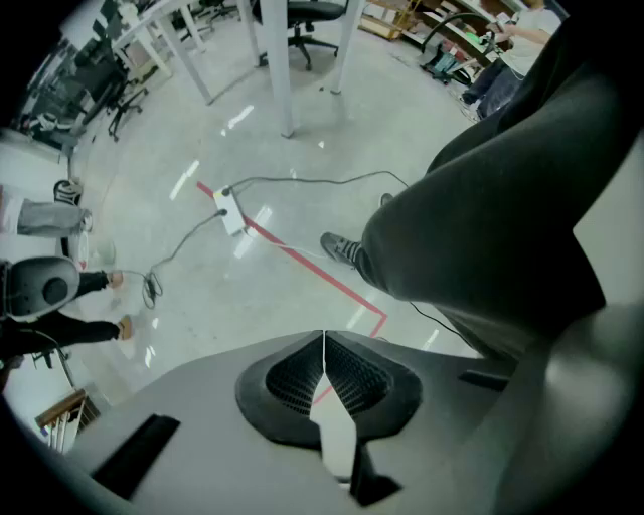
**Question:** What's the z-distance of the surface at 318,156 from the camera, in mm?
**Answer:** 775

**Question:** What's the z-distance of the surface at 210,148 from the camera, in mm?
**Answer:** 720

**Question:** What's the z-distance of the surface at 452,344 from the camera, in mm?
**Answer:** 939

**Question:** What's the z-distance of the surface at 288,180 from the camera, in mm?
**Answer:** 771

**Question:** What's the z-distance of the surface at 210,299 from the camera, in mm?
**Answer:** 763

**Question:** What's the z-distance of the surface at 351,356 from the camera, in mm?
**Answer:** 80

